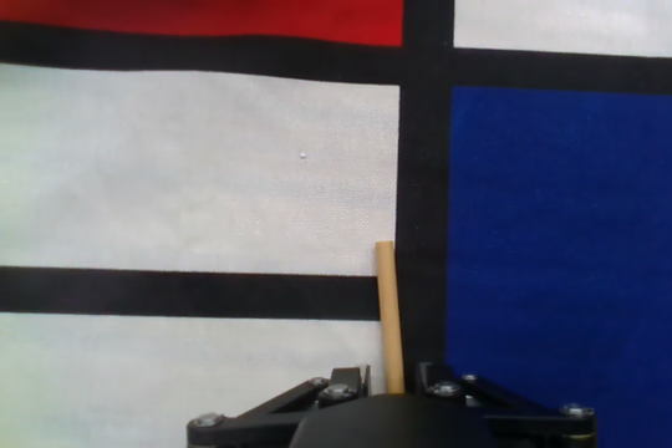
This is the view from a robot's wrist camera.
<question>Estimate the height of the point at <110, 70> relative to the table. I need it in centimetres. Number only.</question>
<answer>0.0</answer>
